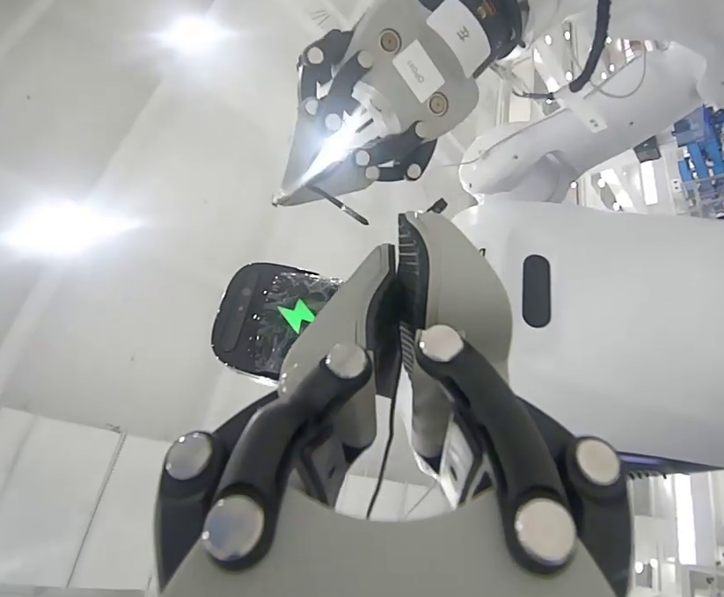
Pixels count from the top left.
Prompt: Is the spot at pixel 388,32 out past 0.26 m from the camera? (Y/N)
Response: N

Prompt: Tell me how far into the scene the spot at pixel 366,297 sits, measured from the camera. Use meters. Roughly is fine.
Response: 0.11

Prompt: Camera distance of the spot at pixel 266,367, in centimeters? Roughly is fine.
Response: 54

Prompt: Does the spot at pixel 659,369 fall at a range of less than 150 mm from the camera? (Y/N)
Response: N

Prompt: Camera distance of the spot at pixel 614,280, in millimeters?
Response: 352

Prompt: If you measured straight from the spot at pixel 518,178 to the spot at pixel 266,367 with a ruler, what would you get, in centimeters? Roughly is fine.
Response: 41

